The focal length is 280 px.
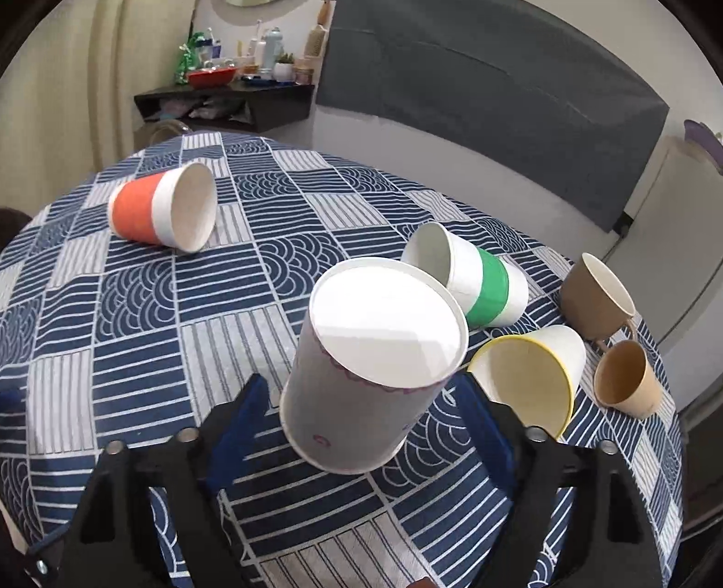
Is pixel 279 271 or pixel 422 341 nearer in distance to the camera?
pixel 422 341

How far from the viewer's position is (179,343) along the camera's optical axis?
154mm

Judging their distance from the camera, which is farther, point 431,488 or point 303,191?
point 303,191

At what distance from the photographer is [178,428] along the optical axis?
119 millimetres

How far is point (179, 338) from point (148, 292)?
56mm

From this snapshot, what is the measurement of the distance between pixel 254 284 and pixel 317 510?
6.33 inches

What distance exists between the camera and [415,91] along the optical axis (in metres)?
0.72

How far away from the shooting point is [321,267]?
234 millimetres

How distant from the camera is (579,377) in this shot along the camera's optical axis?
0.483 feet

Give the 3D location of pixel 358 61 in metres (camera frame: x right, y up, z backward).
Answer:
(-0.008, 0.768, -0.705)

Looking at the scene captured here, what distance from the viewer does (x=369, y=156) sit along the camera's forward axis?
3.016ft

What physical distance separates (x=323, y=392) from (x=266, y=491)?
0.264 ft

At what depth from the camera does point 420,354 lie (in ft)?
0.26

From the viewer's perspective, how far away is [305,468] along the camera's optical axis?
0.411ft

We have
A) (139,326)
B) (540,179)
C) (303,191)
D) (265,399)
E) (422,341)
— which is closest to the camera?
(422,341)

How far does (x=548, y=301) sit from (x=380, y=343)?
12.11 inches

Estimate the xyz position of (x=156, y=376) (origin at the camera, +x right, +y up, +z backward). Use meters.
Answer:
(-0.125, -0.049, -0.134)

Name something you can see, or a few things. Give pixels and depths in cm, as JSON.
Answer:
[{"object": "yellow-rimmed cup", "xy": [529, 374], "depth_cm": 14.0}, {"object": "green-banded cup", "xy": [469, 278], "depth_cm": 16.9}, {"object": "cluttered shelf", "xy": [221, 97], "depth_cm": 65.8}]
